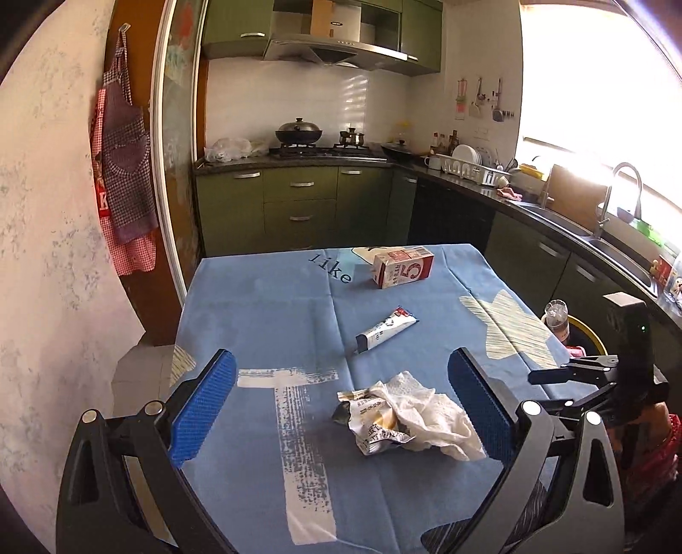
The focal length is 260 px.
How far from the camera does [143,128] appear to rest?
61.0 cm

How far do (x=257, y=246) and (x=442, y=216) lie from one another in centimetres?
112.5

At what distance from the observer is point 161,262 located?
0.893 m

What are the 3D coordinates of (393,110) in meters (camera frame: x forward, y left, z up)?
(1.902, -0.483, 1.491)

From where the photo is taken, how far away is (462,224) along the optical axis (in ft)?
3.871

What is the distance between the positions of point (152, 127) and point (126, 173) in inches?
7.75

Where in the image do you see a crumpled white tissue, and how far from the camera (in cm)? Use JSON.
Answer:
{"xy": [431, 411], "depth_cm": 23.8}

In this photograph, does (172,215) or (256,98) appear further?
(256,98)

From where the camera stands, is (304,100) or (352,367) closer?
(352,367)

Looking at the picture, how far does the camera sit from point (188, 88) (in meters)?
0.983

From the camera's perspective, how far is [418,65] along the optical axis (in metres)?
1.413

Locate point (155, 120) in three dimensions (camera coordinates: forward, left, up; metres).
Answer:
(0.584, 0.601, 0.530)

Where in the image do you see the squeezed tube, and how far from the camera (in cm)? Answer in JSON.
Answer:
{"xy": [386, 329], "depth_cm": 32.9}

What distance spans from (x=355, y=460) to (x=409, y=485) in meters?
0.059

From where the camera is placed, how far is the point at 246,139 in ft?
5.078

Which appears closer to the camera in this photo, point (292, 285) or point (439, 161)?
point (292, 285)

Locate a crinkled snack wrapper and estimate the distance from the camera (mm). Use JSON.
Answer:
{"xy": [369, 422], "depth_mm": 216}

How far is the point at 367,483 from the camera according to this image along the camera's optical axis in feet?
0.610

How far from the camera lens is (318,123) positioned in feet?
5.851

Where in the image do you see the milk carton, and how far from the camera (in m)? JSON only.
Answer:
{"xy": [403, 266], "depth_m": 0.453}

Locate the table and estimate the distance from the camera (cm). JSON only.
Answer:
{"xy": [264, 298], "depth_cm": 40.6}

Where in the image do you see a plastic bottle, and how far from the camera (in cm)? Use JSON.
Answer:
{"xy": [556, 315], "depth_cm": 43.0}

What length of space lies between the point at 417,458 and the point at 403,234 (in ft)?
5.232
